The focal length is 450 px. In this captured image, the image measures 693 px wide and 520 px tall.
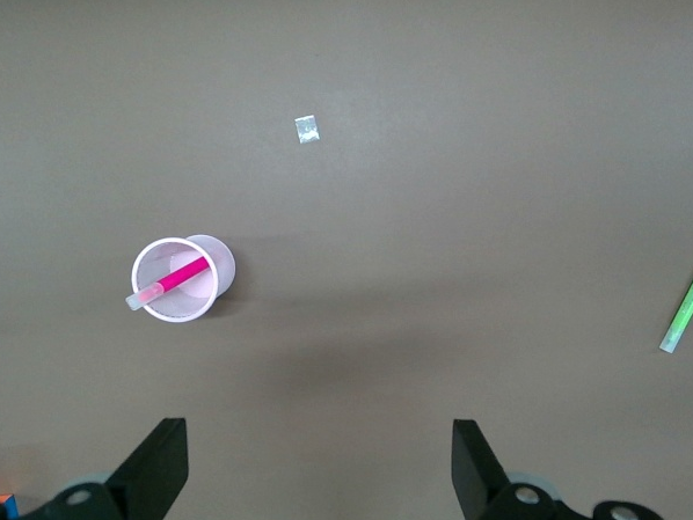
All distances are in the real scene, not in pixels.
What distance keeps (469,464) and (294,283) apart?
45.3 centimetres

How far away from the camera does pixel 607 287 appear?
0.571 m

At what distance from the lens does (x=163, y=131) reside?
1.765 feet

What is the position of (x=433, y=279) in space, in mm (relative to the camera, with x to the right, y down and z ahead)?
(111, 25, 567)

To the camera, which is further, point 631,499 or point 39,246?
point 631,499

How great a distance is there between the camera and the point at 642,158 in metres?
0.547

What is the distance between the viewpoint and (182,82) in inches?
20.86

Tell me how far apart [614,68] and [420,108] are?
0.782 feet

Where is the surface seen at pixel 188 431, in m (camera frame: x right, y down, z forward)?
(-0.210, 0.228, 0.595)

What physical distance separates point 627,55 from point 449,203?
10.78 inches

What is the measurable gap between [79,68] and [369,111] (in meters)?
0.345

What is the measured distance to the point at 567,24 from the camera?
1.715 ft

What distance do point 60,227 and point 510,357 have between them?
0.593 meters

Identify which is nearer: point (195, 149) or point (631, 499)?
point (195, 149)

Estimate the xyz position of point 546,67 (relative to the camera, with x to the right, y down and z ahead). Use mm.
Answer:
(239, -230, 530)

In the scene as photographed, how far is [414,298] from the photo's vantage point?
571mm

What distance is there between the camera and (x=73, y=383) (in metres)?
0.585

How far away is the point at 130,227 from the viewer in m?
0.555

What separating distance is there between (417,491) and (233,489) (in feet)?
0.825

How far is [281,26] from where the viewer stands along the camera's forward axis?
1.710ft
